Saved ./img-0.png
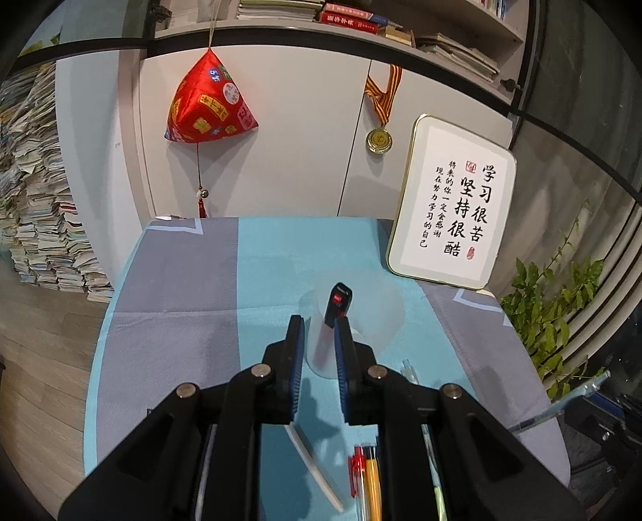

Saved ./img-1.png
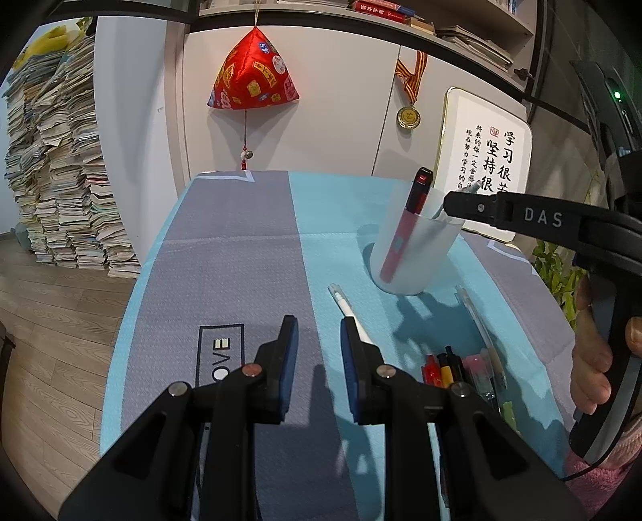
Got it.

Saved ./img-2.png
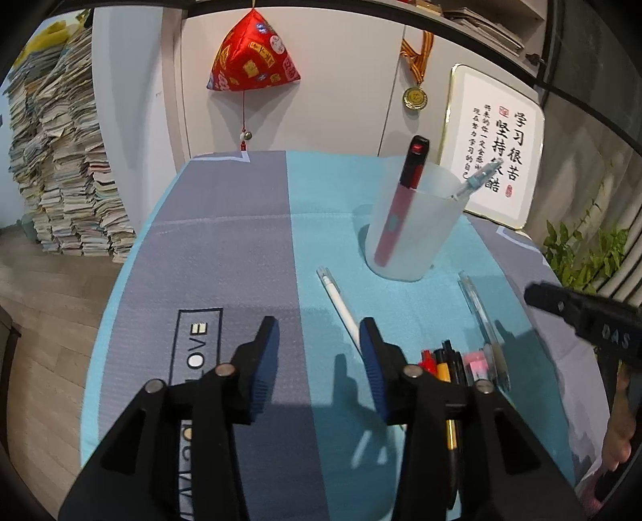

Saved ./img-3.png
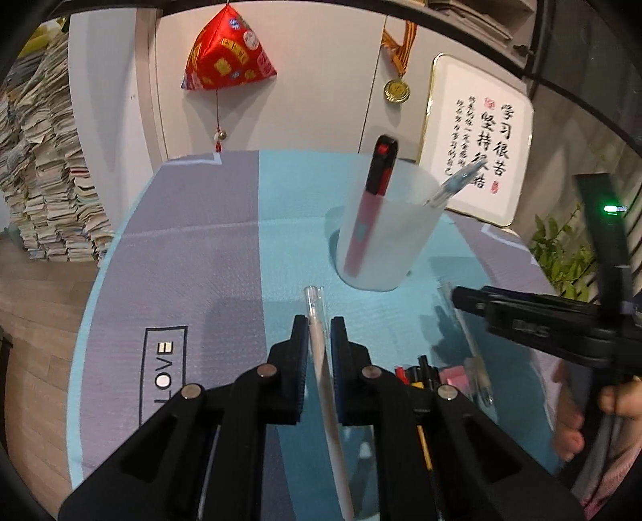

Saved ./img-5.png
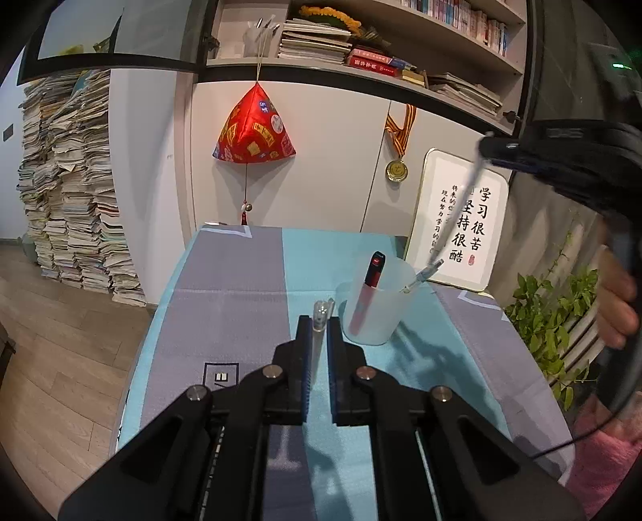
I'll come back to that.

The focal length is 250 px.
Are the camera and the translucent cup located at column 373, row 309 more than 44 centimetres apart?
no

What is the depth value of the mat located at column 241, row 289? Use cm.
33.5

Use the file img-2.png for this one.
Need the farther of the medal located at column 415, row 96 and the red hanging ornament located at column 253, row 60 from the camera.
medal

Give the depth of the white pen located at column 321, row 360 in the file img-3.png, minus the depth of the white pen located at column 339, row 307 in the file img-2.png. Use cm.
-7.6

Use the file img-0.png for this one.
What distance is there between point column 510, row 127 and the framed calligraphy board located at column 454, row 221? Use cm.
58.7

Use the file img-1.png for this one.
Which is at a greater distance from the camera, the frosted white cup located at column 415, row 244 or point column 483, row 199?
frosted white cup located at column 415, row 244

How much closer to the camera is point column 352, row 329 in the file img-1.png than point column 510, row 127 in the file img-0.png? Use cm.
41.7

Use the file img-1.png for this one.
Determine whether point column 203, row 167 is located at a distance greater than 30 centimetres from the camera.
yes

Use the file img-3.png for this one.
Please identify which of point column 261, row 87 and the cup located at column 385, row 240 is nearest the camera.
cup located at column 385, row 240

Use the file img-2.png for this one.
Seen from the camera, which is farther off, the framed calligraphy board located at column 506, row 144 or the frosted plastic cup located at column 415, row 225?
framed calligraphy board

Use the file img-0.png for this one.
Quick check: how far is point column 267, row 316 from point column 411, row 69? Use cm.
60.8

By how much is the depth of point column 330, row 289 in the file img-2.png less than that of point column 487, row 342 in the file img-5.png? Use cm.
11.1

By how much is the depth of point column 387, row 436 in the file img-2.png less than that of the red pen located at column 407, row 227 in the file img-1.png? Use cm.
6.2

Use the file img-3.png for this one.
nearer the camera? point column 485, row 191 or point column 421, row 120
point column 485, row 191

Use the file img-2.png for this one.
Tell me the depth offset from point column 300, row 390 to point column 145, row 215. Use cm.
45.8

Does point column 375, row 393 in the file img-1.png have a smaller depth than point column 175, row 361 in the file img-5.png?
yes

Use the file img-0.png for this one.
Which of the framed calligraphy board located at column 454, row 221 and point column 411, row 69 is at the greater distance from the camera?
point column 411, row 69

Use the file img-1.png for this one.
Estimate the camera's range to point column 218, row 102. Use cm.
41.6

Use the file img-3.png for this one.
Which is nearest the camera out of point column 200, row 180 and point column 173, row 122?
point column 200, row 180

